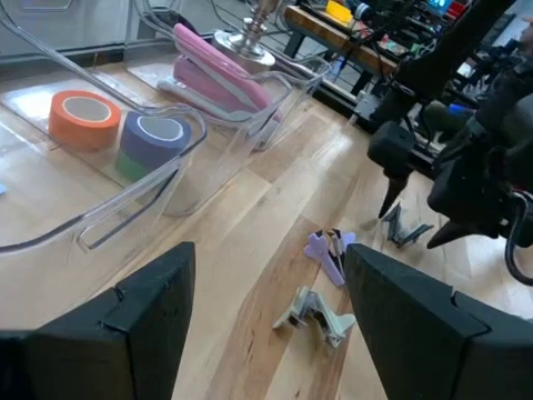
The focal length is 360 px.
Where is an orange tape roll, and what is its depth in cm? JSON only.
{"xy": [84, 116], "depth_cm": 32.4}
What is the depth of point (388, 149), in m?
0.383
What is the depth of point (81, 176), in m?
0.307
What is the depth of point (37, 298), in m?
0.216
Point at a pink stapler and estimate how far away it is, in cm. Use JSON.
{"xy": [210, 81], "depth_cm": 45.4}
